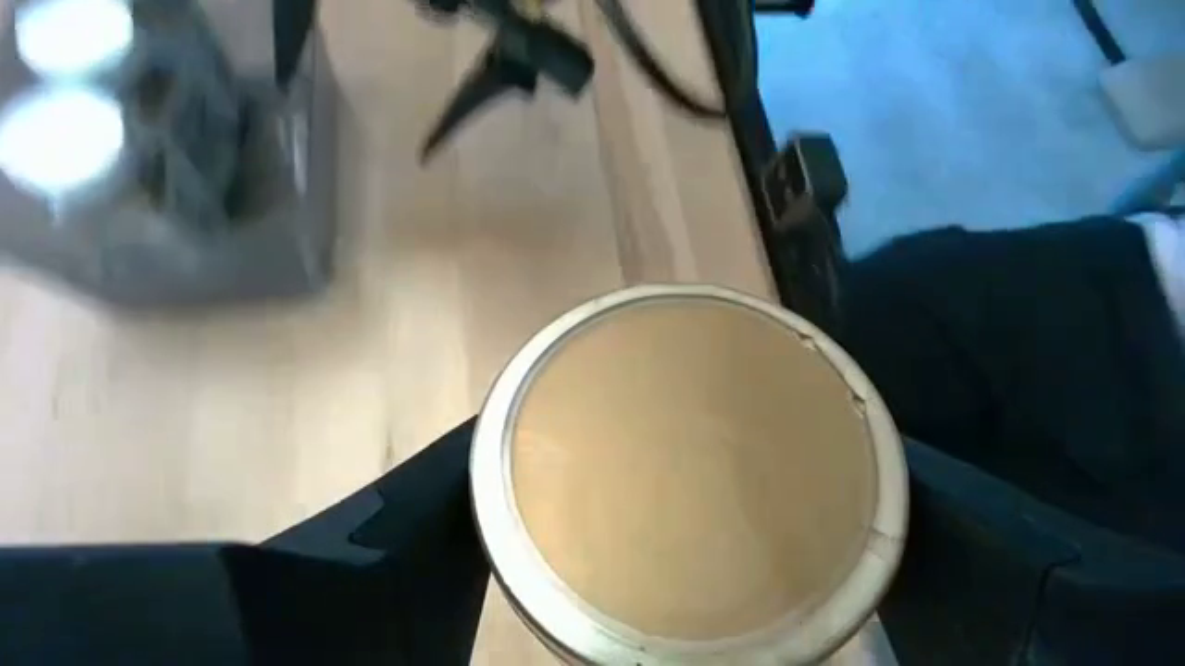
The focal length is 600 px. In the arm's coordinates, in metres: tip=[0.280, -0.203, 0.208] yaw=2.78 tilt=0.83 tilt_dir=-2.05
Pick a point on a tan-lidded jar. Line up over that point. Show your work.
Tan-lidded jar: pixel (689, 463)
Spot straight below the gripper: (653, 444)
Offset right in the picture ≈ -0.001 m
Offset up in the picture ≈ -0.011 m
Picture right, in the arm's axes = (cos(yaw), sin(yaw)) = (cos(2.78), sin(2.78)) = (-0.935, 0.354)
Picture up, in the arm's axes = (-sin(yaw), cos(yaw)) = (-0.354, -0.935)
Move = offset right × picture right + offset up × picture up = -0.001 × (-0.935, 0.354) + (-0.011) × (-0.354, -0.935) = (0.005, 0.010) m
Target = tip + move = (0.280, -0.203) + (0.005, 0.010) = (0.285, -0.193) m
Length of the move = √(0.005² + 0.010²) = 0.011 m
Lined up already (within 0.02 m)? 0.011 < 0.02, so yes
